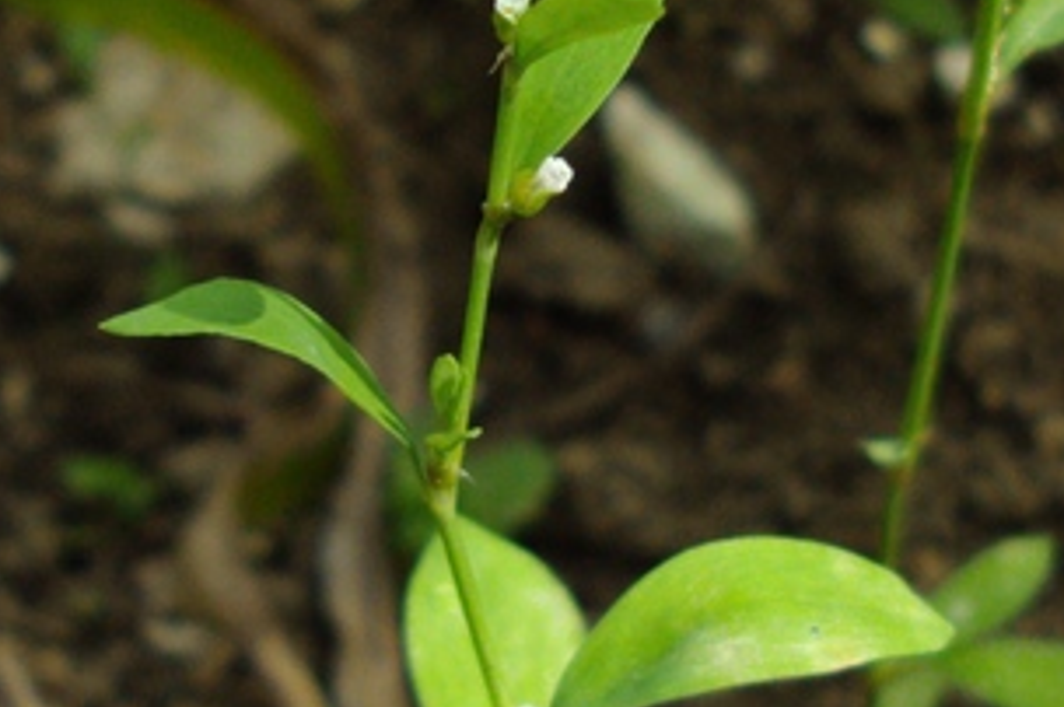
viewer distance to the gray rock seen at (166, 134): 26.1 cm
